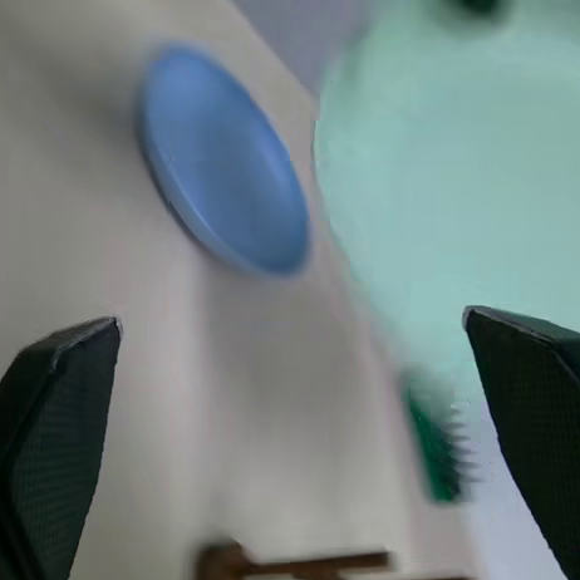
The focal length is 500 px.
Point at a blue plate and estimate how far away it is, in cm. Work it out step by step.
Location: (220, 166)
Endpoints: (153, 62), (290, 273)
Apparent size = sqrt((290 - 153)^2 + (273 - 62)^2) = 252 px
Real size: about 18.6 cm
Distance from the camera = focal length * real size / apparent size = 500 * 18.6 / 252 = 36.9 cm
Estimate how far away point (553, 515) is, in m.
0.074
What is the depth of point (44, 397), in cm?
6.6
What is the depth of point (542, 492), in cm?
7.6
